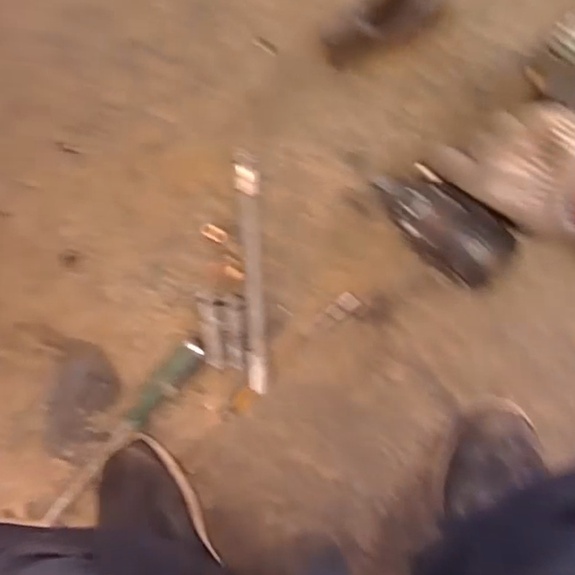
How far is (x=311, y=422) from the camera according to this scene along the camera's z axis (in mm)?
620

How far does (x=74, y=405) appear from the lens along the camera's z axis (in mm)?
633

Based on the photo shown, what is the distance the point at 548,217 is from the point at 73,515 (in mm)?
562

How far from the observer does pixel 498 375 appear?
61.8cm

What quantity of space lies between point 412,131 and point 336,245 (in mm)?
135

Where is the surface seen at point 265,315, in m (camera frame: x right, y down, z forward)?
(-0.024, 0.029, 0.616)

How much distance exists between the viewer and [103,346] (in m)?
0.620

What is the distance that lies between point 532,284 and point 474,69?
0.716ft

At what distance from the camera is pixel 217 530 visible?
638 millimetres

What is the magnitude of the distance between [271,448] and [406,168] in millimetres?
319

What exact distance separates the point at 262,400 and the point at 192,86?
1.078 ft

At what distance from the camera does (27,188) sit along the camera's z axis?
1.916 ft

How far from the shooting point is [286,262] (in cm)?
61.2

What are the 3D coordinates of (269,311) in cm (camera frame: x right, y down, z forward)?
(-2.0, 2.4, 61.6)

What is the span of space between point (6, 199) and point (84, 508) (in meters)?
0.343

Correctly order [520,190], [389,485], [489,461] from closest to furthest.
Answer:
[520,190] < [489,461] < [389,485]

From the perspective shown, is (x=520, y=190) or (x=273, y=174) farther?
(x=273, y=174)

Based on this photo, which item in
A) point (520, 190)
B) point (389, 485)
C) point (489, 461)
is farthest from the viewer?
point (389, 485)

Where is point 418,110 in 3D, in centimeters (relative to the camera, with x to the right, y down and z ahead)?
(12.9, -17.6, 58.8)

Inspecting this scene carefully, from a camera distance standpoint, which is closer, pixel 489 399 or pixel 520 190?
pixel 520 190

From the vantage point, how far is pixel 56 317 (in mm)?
608

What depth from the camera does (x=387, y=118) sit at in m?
0.584

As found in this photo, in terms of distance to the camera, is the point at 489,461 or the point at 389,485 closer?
the point at 489,461
